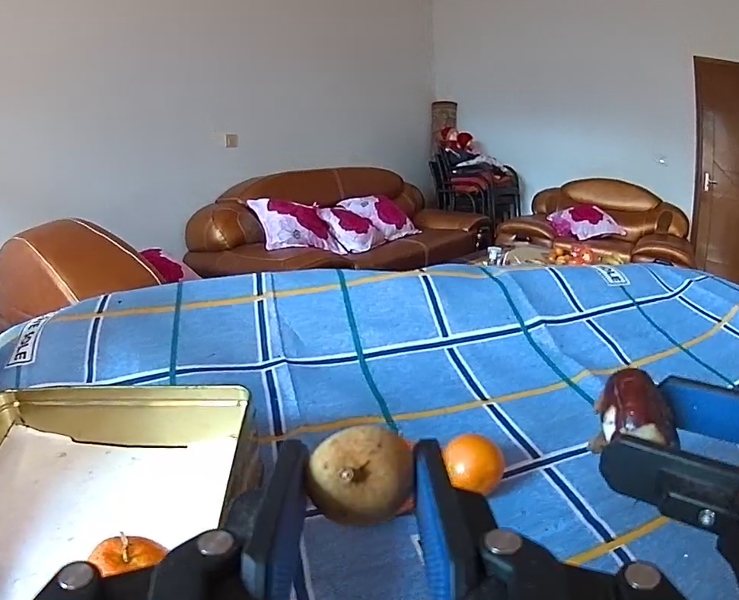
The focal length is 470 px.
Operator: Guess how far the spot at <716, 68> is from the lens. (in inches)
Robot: 111.3 in
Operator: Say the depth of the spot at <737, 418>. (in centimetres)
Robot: 11.8 cm
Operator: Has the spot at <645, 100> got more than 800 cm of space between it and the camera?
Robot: No
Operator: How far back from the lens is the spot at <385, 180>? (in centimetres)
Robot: 355.1 cm
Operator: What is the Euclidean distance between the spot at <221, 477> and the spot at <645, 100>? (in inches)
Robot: 172.4 in
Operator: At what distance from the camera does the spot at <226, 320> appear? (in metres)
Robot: 0.394 m
